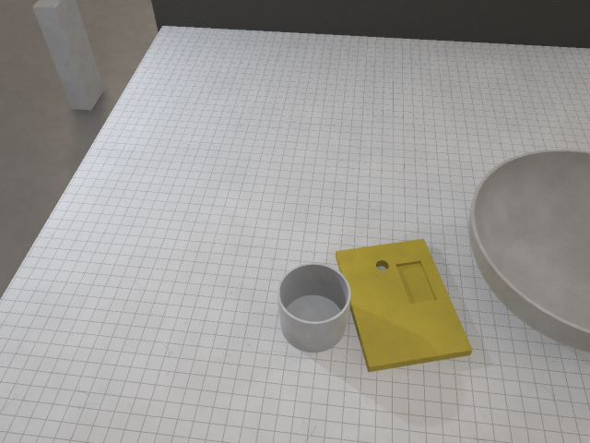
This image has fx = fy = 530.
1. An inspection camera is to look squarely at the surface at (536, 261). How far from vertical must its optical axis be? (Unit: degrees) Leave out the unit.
0
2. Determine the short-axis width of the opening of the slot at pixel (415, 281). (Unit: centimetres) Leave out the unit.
3.0
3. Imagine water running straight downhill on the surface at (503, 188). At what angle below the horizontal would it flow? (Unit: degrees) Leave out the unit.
65
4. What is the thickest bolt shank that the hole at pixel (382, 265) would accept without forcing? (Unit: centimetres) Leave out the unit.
1.5
